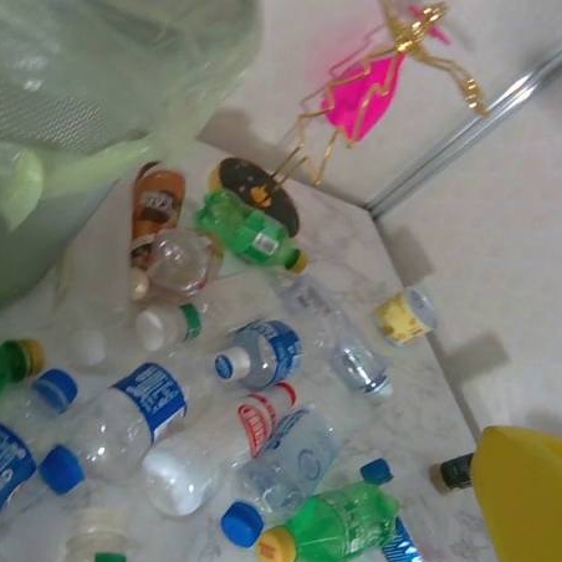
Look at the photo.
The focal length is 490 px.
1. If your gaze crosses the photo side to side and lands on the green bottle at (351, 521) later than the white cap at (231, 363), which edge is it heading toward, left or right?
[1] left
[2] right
[2]
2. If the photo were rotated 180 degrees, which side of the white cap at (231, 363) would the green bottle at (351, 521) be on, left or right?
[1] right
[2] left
[2]
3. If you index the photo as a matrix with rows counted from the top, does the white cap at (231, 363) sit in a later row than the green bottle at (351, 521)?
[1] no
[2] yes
[1]
